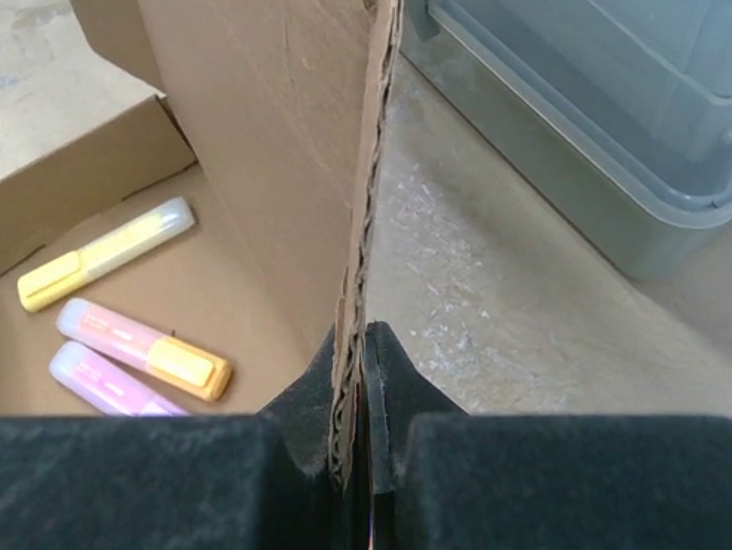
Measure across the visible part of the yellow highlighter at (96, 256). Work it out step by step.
Real size ≈ 11.7 cm
Opposite edges: (21, 298), (189, 207)
Apparent size = √((189 - 21)² + (298 - 207)²) = 191 px
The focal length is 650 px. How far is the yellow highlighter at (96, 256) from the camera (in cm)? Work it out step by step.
Distance from the camera = focal length × real size / apparent size = 650 × 11.7 / 191 = 39.8 cm
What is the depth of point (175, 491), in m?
0.032
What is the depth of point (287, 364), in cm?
35.9
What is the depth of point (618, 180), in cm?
26.1
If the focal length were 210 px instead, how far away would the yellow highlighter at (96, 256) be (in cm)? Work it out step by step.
Distance from the camera = focal length × real size / apparent size = 210 × 11.7 / 191 = 12.9 cm
